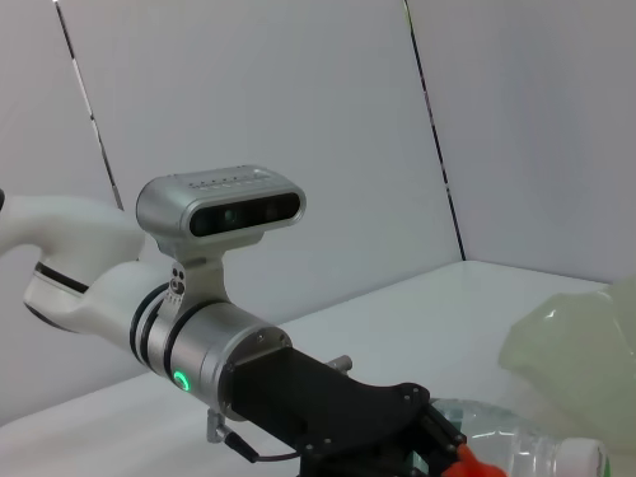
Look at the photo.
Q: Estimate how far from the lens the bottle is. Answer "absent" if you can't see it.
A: About 40.7 centimetres.
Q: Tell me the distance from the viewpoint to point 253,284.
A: About 94.1 centimetres.
